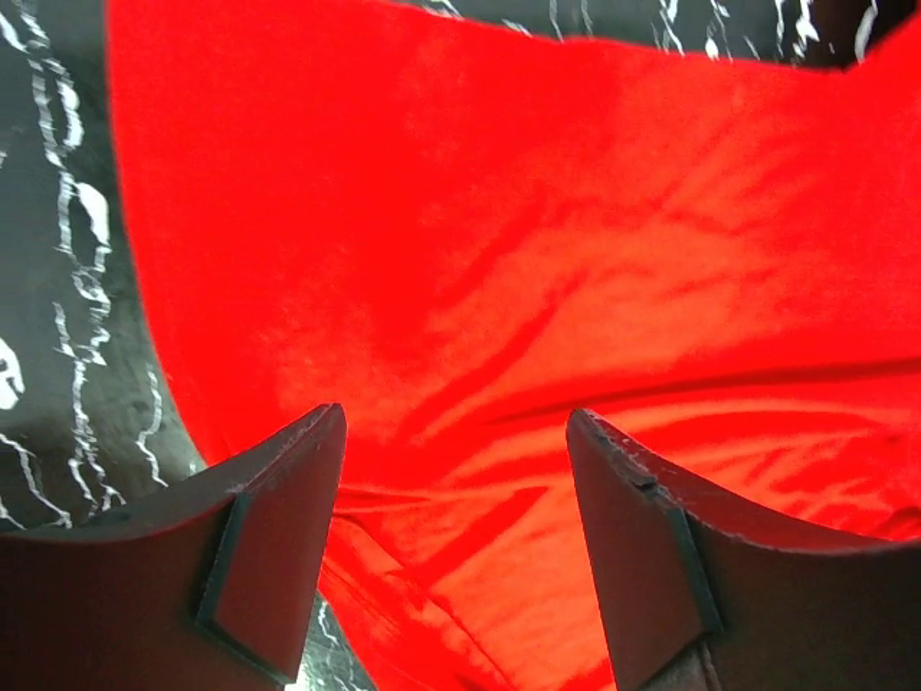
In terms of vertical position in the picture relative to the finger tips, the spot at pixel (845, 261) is further up.
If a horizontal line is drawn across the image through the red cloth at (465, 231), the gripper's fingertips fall below it.
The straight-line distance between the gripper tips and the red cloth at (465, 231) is 16 centimeters.
